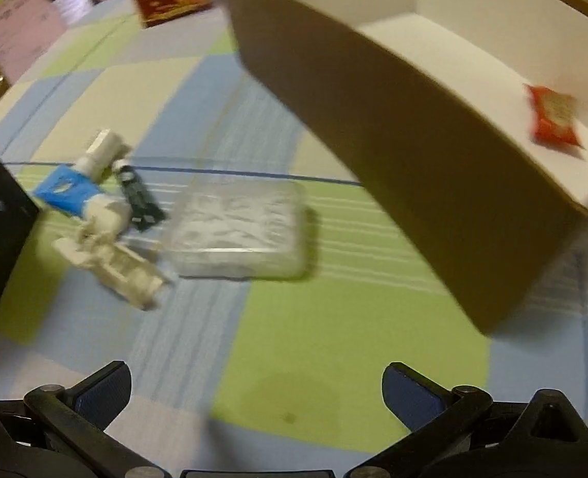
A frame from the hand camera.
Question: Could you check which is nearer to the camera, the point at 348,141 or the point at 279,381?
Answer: the point at 279,381

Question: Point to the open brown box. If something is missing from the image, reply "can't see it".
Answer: 387,122

